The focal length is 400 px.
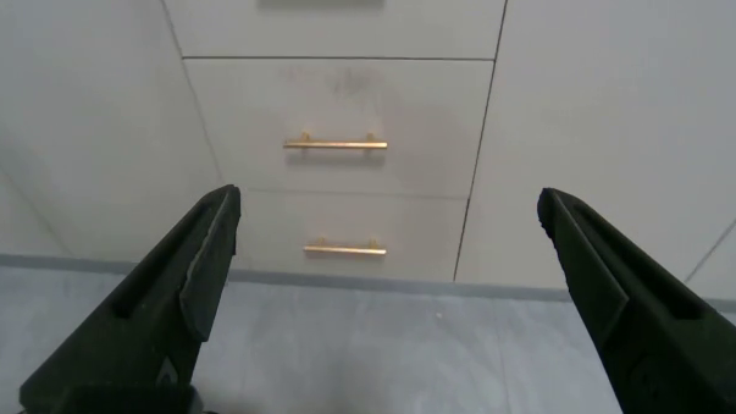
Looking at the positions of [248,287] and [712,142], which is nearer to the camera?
[712,142]

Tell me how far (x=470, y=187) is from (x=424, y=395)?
39.6 cm

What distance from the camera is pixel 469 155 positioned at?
0.597m

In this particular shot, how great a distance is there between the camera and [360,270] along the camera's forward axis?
0.821 m

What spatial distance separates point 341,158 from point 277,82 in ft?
0.482

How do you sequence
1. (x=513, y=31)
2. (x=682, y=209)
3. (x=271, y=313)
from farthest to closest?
(x=271, y=313)
(x=682, y=209)
(x=513, y=31)

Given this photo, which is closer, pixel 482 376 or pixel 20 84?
pixel 20 84

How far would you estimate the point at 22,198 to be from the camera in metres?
0.744

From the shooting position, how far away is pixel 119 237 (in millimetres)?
808

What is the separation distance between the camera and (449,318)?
839mm

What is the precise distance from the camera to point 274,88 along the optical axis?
1.762 feet

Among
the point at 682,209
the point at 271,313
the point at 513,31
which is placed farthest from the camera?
the point at 271,313

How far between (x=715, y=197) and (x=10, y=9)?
3.359ft

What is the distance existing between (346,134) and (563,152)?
317mm

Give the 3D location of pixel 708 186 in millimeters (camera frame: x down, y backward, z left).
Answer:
(-32, -615, -523)

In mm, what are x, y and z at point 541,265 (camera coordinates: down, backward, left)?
(113, -776, -335)

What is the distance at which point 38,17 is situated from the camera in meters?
0.489

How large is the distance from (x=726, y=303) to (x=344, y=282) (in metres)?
0.804

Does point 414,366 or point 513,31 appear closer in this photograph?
point 513,31

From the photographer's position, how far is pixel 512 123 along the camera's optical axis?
21.92 inches

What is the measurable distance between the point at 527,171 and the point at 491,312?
363 millimetres

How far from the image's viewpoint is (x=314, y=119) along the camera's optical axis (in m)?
0.566

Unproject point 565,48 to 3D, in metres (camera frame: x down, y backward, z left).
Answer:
(-0.190, -0.478, -0.236)
